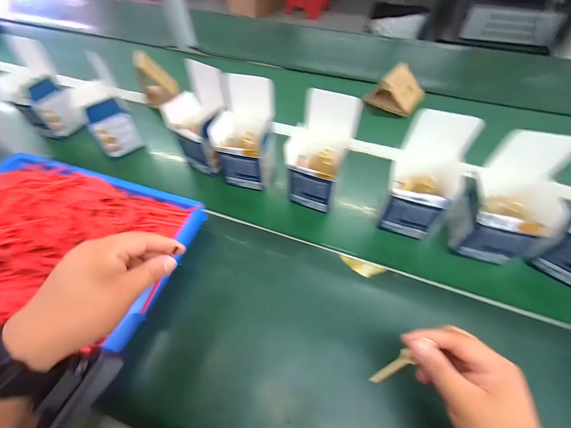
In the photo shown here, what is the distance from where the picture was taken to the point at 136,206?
1.484 ft

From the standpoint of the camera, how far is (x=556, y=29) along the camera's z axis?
4.371ft

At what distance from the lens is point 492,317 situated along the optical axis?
0.366 m

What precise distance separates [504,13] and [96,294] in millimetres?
2009

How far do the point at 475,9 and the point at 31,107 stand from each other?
2.006 m

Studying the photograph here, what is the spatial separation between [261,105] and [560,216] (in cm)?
44.5

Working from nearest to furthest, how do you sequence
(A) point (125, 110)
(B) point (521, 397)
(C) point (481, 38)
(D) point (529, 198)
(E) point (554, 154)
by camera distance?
(B) point (521, 397)
(E) point (554, 154)
(D) point (529, 198)
(A) point (125, 110)
(C) point (481, 38)

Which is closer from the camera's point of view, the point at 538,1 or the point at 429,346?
the point at 429,346

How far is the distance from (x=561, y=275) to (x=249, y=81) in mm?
563

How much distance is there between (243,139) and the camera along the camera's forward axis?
18.46 inches

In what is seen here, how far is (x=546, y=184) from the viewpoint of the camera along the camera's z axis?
37.3cm

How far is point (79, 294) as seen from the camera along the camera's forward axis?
0.693 feet

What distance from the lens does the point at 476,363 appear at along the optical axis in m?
0.242

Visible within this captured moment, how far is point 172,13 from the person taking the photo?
820mm

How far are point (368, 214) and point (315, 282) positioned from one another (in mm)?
169

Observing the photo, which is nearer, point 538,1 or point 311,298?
point 311,298

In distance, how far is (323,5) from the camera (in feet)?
7.513

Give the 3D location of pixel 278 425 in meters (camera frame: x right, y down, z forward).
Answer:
(-0.009, 0.272, 0.335)

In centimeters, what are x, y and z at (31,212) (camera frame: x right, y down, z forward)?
(-40.9, -0.3, 41.9)

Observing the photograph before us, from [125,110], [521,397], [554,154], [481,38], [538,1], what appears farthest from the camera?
[481,38]

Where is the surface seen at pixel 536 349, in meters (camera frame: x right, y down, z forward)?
(0.331, 0.179, 0.344)

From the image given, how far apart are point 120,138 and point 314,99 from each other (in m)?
0.437

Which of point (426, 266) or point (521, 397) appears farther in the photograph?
point (426, 266)
